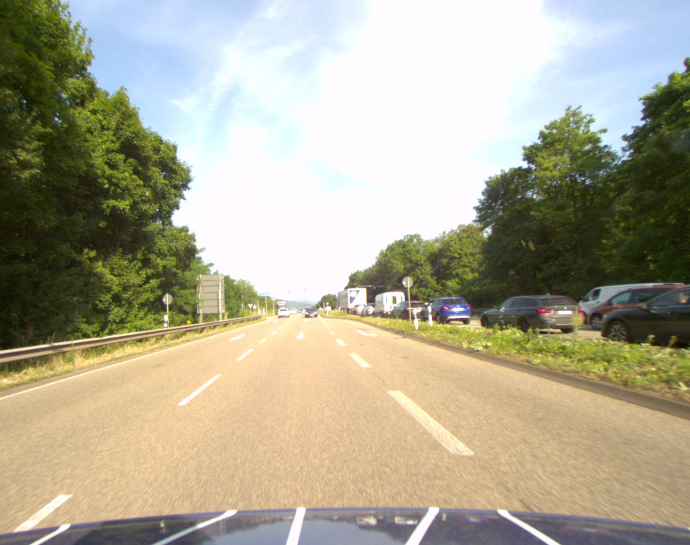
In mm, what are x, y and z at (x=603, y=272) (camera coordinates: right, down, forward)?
(20188, 204, 33896)

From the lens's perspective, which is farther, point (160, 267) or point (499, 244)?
point (499, 244)

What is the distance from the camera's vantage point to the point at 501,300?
4675 centimetres

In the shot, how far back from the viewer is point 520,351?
11.1 meters

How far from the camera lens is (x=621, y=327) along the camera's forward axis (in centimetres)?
1057

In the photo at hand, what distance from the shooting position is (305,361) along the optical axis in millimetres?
11839

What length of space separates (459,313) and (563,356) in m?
12.9

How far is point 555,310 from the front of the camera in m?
14.3

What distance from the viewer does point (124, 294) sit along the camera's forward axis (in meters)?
18.4

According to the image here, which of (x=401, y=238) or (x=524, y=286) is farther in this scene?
(x=401, y=238)

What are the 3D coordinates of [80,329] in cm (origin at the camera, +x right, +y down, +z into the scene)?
(-1080, 229, 1473)

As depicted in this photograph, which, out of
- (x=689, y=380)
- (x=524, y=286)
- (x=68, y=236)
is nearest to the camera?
(x=689, y=380)

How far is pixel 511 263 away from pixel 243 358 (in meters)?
34.5

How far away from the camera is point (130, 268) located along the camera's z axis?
19.0 meters

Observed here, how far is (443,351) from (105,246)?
752 inches

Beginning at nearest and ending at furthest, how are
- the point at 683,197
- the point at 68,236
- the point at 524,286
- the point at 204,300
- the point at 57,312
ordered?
1. the point at 57,312
2. the point at 68,236
3. the point at 683,197
4. the point at 204,300
5. the point at 524,286

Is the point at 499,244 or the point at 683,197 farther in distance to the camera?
the point at 499,244

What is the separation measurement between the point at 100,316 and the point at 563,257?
33.3 m

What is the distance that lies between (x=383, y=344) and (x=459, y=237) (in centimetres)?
5925

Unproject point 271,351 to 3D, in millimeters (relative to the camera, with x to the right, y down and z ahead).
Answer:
(-2939, 3097, 14868)

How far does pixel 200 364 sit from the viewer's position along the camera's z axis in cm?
1154

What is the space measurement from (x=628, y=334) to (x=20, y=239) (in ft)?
66.7

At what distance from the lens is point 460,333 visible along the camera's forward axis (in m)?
15.9
